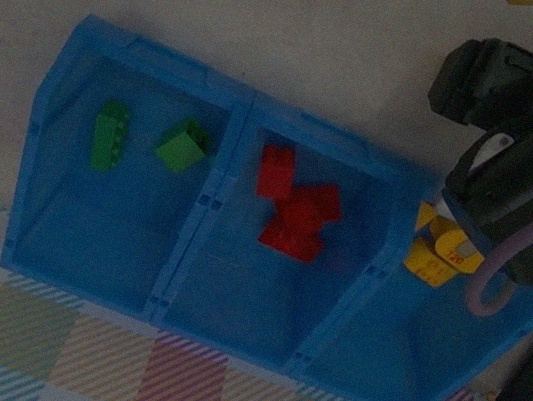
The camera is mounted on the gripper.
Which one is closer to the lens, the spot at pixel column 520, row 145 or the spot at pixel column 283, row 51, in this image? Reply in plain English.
Weighing the spot at pixel column 520, row 145 against the spot at pixel column 283, row 51 for camera distance, the nearer is the spot at pixel column 520, row 145.
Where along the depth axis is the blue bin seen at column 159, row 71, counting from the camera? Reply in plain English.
In camera coordinates, the blue bin seen at column 159, row 71 has a depth of 41.4 centimeters.
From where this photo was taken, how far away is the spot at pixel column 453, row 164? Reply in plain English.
The z-distance from the camera to the spot at pixel column 453, row 164 is 50.6 centimeters.
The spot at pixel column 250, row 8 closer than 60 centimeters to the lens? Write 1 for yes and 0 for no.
1
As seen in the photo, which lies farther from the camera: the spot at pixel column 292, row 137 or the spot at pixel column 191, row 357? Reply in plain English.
In this photo, of the spot at pixel column 292, row 137 and the spot at pixel column 191, row 357, the more distant one is the spot at pixel column 191, row 357.
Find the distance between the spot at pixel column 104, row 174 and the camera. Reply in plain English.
From where the picture was taken, the spot at pixel column 104, row 174 is about 54.8 centimeters away.
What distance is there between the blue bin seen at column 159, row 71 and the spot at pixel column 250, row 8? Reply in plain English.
The distance from the blue bin seen at column 159, row 71 to the spot at pixel column 250, row 8 is 9.4 centimeters.
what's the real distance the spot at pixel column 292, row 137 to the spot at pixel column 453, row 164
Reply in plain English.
The actual distance between the spot at pixel column 292, row 137 and the spot at pixel column 453, row 164 is close to 17.1 centimeters.
